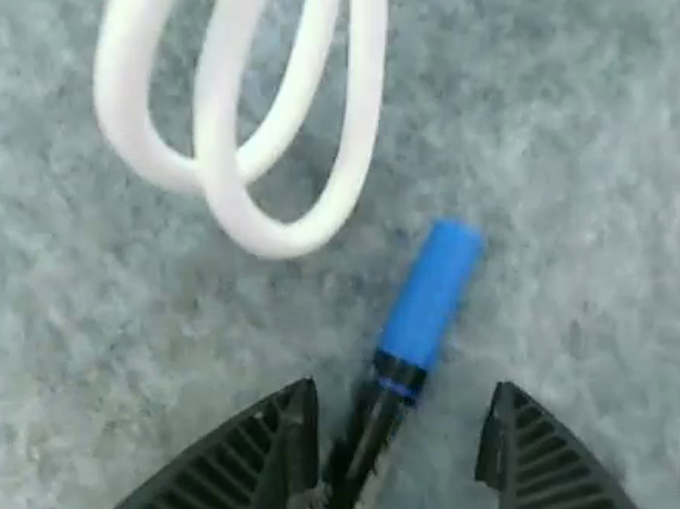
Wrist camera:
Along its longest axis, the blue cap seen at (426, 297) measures 1.1 in.
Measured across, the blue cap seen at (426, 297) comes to 0.4 in.
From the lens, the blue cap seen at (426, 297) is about 4.9 in away.
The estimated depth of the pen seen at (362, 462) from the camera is 4.7 in.
